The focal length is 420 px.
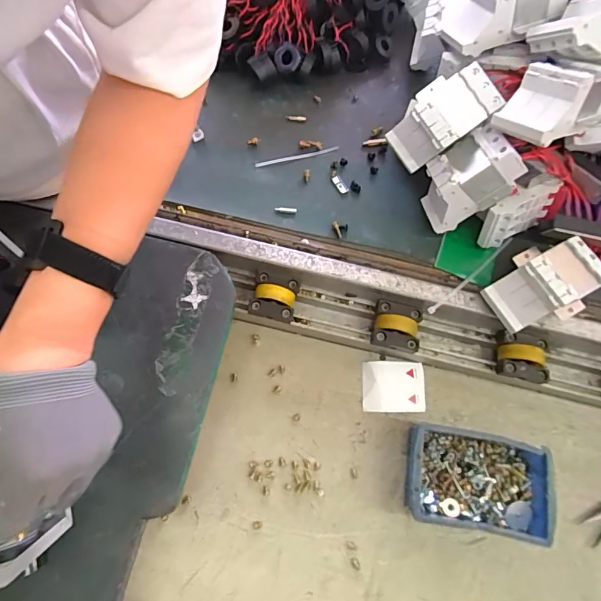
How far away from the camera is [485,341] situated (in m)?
0.53

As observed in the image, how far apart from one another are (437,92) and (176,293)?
36.0 cm

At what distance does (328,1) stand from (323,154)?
197 millimetres

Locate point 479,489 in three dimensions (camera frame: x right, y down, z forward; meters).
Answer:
(0.190, 0.199, 0.478)

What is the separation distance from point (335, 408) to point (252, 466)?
0.378ft

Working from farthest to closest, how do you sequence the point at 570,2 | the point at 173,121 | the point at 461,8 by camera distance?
the point at 461,8 > the point at 570,2 > the point at 173,121

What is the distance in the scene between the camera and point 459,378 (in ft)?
1.74

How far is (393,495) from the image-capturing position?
495 mm

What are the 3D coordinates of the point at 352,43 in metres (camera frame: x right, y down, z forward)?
(0.067, -0.337, 0.537)

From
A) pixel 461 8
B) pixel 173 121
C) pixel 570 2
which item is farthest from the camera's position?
pixel 461 8

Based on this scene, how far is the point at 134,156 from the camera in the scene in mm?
278

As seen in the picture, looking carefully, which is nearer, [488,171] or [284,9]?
[488,171]

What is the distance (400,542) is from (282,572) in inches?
5.11

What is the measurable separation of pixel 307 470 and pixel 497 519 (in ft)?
0.66

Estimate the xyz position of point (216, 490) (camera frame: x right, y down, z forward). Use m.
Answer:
(-0.094, 0.206, 0.473)

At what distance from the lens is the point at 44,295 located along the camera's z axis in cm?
25.7

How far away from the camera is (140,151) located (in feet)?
0.92

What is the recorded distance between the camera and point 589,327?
1.598ft

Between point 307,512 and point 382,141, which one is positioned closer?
point 307,512

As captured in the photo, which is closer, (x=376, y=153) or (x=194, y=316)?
(x=194, y=316)

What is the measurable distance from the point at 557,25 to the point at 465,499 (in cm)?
48.2

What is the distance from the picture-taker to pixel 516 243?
20.38 inches

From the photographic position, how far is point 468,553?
1.596 ft
